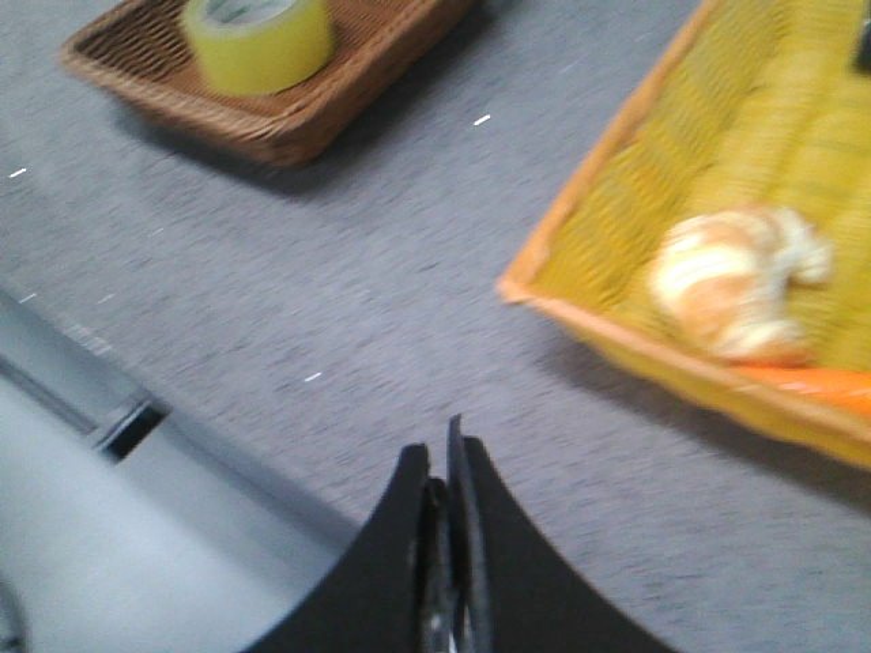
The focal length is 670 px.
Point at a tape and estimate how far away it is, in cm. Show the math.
Position in the image: (255, 46)
Edge pixels: (192, 47), (334, 47)
Apparent size = 334 − 192 = 142 px
Actual size ≈ 10.9 cm
Depth = focal length × actual size / apparent size = 670 × 10.9 / 142 = 51.4 cm
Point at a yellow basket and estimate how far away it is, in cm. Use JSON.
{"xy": [751, 112], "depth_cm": 45.7}
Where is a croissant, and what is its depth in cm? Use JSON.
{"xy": [724, 265], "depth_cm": 31.6}
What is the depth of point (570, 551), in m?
0.30
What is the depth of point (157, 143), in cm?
53.9
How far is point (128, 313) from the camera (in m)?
0.43
